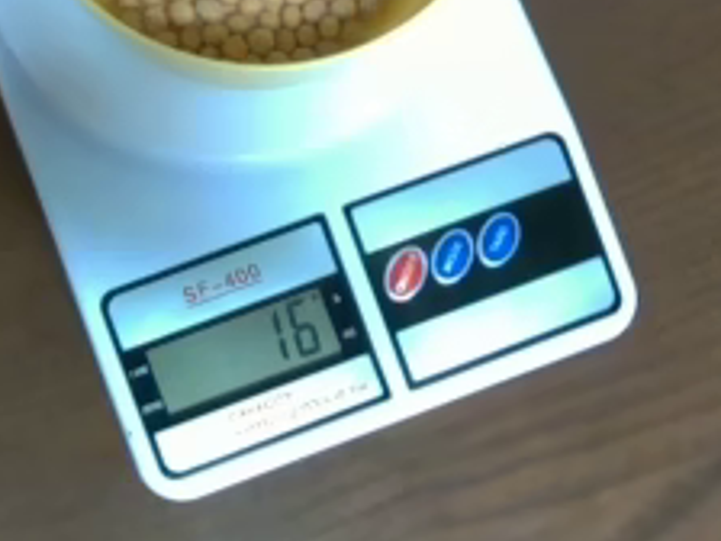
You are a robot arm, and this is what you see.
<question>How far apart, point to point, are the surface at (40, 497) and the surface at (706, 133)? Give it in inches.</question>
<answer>approx. 9.2 in</answer>
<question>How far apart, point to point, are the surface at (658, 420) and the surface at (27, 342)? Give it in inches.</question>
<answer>approx. 7.4 in</answer>
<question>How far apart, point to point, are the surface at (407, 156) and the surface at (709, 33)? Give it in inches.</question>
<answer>approx. 4.6 in</answer>
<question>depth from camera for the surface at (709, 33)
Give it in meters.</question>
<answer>approx. 0.354 m</answer>
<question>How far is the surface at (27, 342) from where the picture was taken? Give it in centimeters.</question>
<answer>approx. 29.8 cm</answer>
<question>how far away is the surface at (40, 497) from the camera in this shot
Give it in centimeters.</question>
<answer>approx. 28.9 cm</answer>
